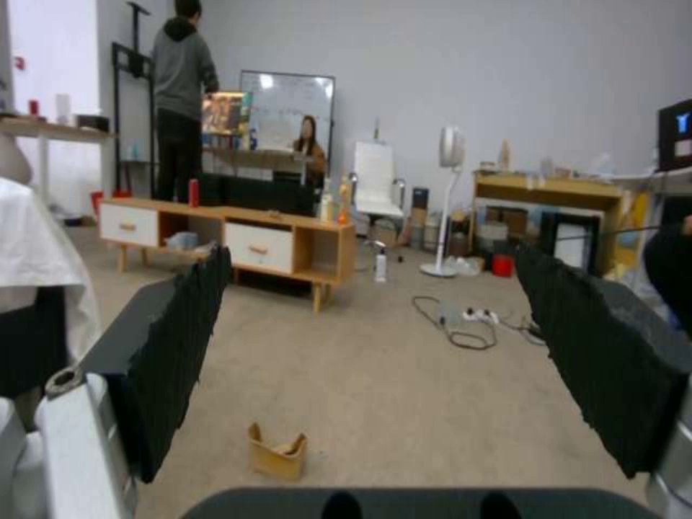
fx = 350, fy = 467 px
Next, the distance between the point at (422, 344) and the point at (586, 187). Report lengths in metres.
2.79
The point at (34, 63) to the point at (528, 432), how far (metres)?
5.07
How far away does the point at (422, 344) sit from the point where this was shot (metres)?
1.78
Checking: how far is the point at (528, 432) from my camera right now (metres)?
1.19
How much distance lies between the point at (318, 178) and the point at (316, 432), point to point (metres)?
3.48
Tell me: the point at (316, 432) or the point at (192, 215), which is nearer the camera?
point at (316, 432)
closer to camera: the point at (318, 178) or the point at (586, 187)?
point at (586, 187)
